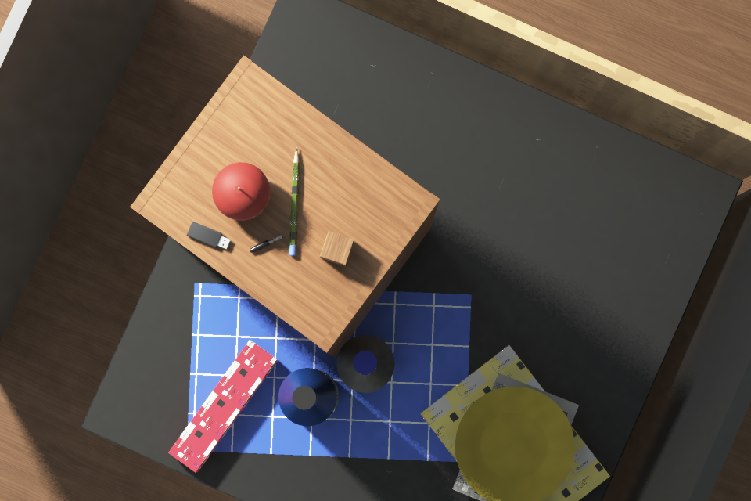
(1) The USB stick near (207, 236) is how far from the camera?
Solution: Looks like 7.6 ft.
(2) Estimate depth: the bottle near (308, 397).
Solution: Depth: 8.1 ft.
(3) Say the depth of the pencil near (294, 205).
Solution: It's 7.6 ft away.
